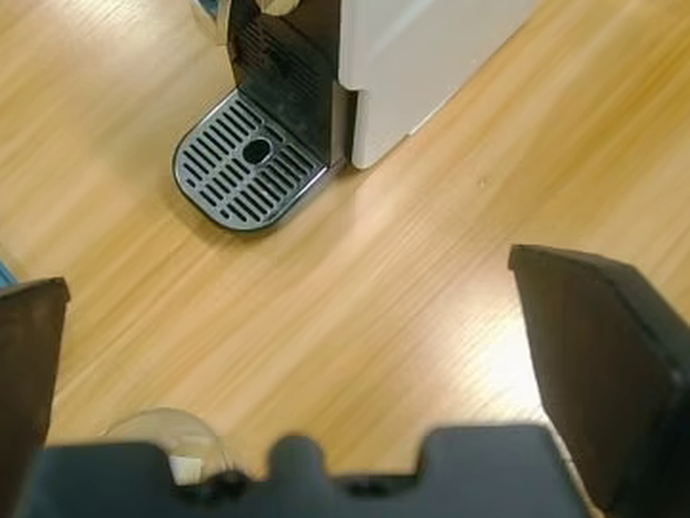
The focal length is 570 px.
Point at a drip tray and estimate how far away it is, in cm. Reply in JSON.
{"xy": [245, 169], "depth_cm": 35.6}
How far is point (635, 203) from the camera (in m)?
0.362
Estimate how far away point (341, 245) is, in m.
0.368
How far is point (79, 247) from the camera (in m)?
0.376
